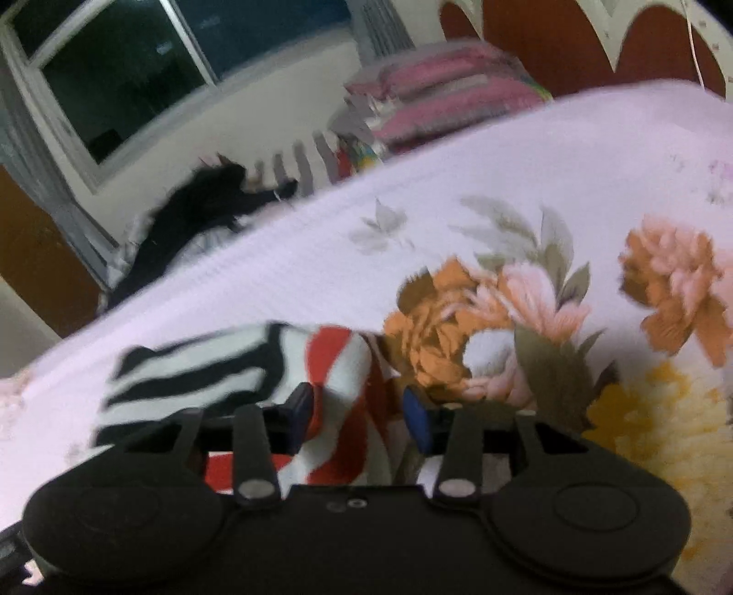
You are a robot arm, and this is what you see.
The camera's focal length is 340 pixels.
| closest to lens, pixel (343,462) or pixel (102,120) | Pixel (343,462) |
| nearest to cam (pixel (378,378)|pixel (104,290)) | Pixel (378,378) |
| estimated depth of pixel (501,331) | 18.3 cm |
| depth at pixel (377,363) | 19.1 cm |
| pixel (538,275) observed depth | 19.4 cm |
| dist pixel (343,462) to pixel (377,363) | 7.3 cm |
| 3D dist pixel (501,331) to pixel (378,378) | 7.5 cm |
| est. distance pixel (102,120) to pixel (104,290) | 96.3 cm |
